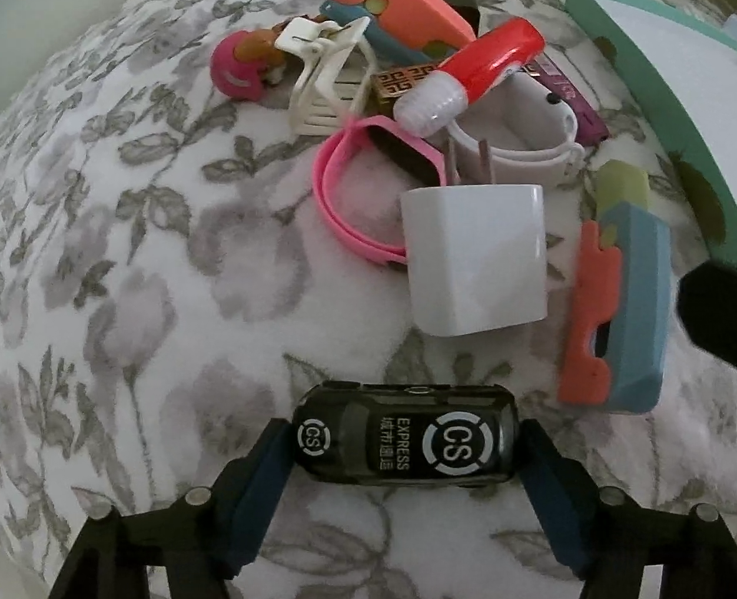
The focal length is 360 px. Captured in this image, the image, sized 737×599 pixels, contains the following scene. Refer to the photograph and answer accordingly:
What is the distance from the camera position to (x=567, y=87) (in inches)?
5.42

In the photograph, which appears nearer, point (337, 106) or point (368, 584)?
point (368, 584)

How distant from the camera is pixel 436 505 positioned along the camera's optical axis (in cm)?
10.8

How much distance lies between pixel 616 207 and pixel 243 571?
0.193m

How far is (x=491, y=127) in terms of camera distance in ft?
0.478

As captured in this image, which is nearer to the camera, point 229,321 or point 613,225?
point 613,225

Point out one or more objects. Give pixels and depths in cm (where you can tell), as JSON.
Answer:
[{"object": "pink band", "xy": [344, 202]}, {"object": "pink doll", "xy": [244, 67], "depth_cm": 14.4}, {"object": "white strap", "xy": [521, 142], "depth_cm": 14.2}, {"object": "white charger plug", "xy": [472, 261], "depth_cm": 9.5}, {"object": "red tube", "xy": [472, 72], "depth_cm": 10.9}, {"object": "black toy car", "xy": [438, 446], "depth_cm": 8.9}]

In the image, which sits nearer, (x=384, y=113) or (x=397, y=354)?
(x=397, y=354)

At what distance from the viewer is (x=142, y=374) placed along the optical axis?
0.445 feet

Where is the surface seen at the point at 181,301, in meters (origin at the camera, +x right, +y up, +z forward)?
(-0.081, 0.000, 0.141)

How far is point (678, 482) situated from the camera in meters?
0.093

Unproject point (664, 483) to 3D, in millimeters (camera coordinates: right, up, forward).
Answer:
(119, -72, 95)

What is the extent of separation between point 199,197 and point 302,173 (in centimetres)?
5.2

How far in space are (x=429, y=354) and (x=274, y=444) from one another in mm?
60

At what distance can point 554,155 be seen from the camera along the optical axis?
0.112 meters

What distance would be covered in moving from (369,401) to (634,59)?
0.221 m

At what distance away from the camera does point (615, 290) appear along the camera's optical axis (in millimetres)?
90

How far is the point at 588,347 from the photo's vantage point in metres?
0.097
